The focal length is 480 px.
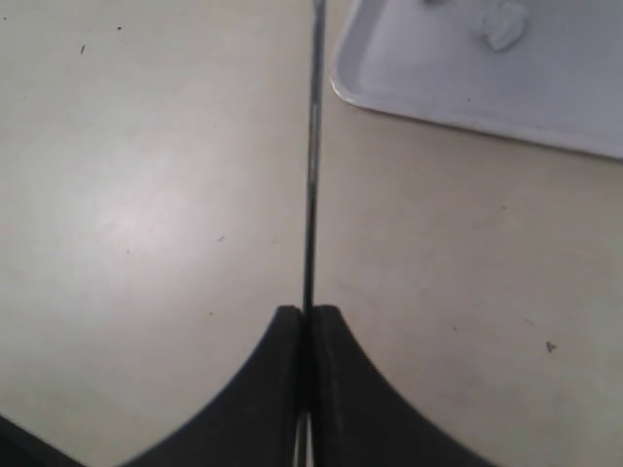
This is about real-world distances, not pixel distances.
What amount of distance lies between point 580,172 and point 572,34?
3.33 inches

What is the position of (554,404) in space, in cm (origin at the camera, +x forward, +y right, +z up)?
(23.0, 11.6, -9.0)

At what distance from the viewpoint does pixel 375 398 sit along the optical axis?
0.077m

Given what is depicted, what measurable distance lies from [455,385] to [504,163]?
0.409ft

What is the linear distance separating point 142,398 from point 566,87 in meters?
0.318

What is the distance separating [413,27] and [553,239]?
0.538ft

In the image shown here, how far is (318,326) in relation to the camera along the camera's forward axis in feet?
0.338

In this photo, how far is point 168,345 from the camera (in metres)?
0.317

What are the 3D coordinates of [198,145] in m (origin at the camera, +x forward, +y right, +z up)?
(0.361, -0.084, 0.052)

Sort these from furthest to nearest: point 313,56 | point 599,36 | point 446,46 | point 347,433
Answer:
point 313,56, point 446,46, point 599,36, point 347,433

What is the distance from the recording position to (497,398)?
0.785 ft

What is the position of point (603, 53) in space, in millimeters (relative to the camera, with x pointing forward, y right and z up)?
(270, 163, 90)

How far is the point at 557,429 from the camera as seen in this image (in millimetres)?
226

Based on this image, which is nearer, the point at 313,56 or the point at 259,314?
the point at 259,314

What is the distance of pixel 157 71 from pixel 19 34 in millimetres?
201

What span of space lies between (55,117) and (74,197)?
0.293 feet

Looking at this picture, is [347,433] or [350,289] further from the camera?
[350,289]

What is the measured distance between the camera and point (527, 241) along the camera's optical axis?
0.256 meters

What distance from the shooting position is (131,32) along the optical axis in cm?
42.8

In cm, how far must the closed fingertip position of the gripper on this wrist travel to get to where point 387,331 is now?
15.8

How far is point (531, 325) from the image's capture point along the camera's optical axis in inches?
9.57

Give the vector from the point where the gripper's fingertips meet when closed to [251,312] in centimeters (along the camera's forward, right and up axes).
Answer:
(18.2, -3.6, -3.0)

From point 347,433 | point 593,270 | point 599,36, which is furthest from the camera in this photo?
point 599,36

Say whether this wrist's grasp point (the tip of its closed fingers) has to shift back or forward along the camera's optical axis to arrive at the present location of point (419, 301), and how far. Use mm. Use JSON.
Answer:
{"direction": "forward", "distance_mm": 147}

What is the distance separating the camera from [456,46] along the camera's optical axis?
0.304 m

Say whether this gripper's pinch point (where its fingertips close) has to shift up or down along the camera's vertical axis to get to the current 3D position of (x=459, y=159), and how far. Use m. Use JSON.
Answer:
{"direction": "up", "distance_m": 0.064}

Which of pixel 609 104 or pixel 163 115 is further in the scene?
pixel 163 115
